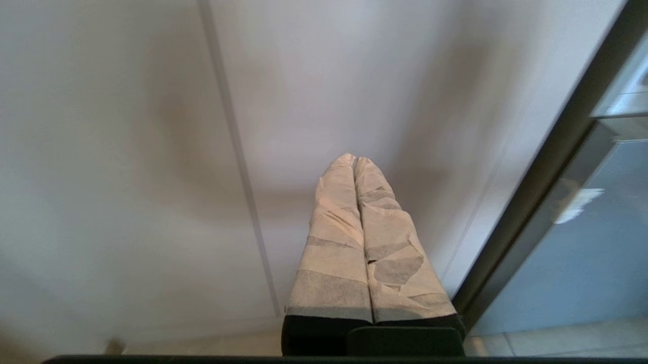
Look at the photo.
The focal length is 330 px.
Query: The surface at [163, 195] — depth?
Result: Looks like 52.3 centimeters.
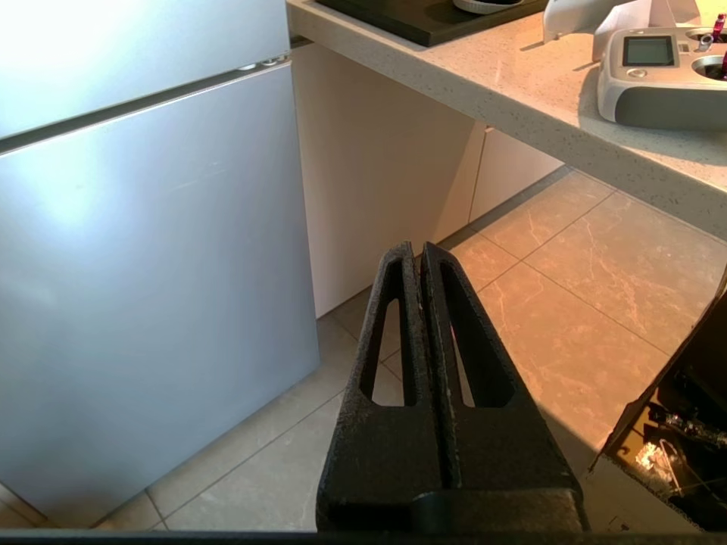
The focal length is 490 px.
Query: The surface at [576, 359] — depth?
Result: Looks like 120.7 centimeters.
